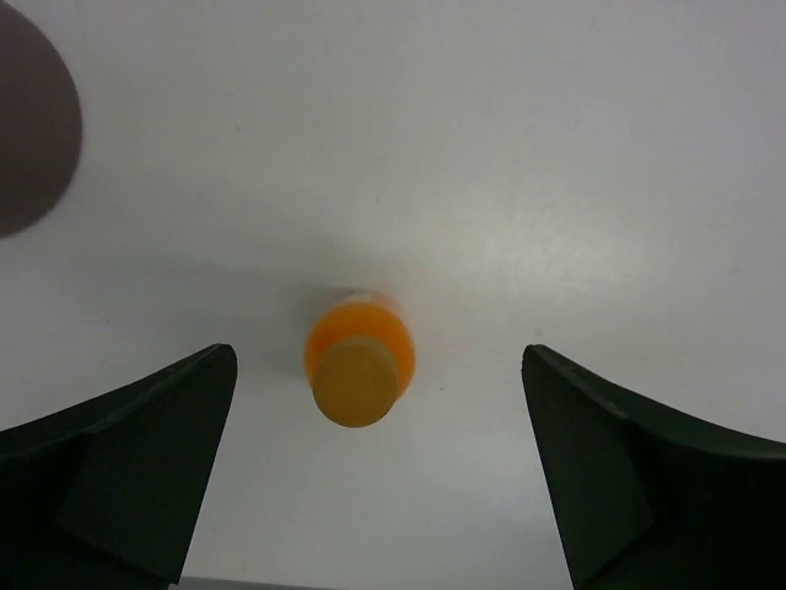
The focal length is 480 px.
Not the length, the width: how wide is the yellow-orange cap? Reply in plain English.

It measures about 3.9 cm.

